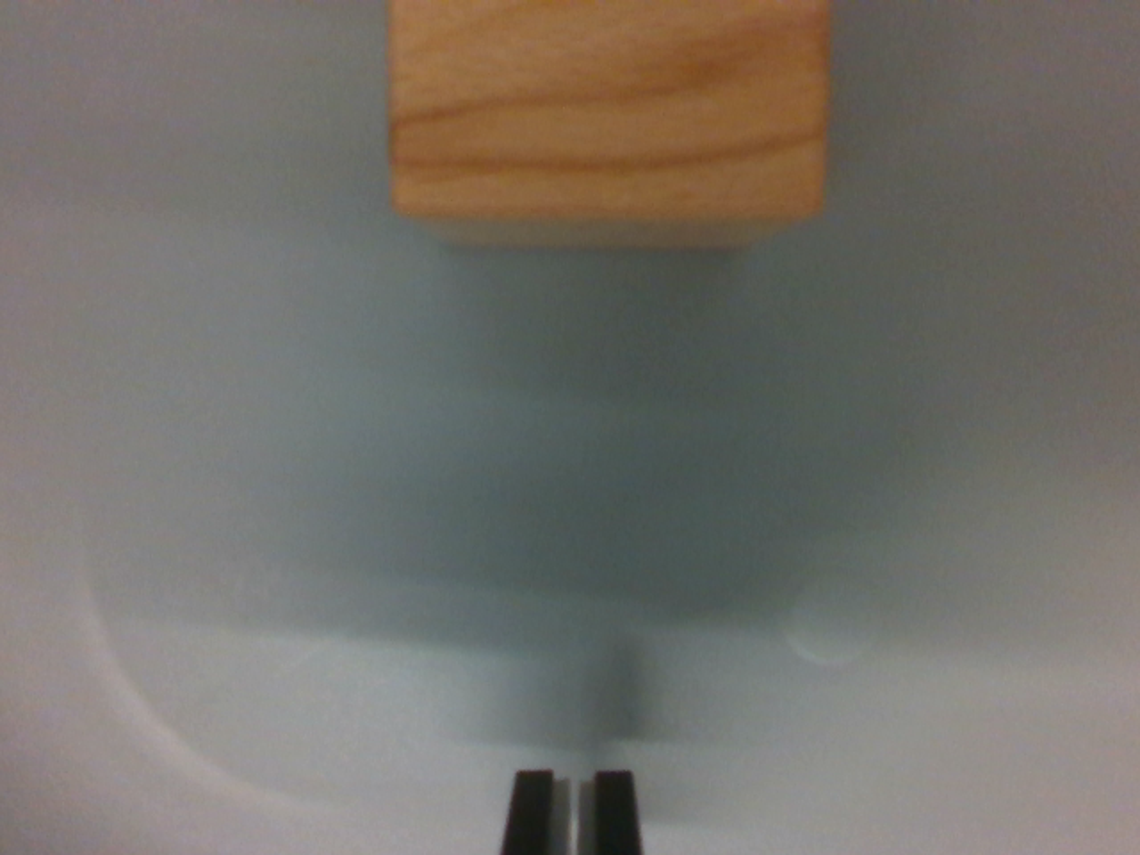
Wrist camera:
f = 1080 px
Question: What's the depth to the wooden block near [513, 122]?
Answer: approximately 0.108 m

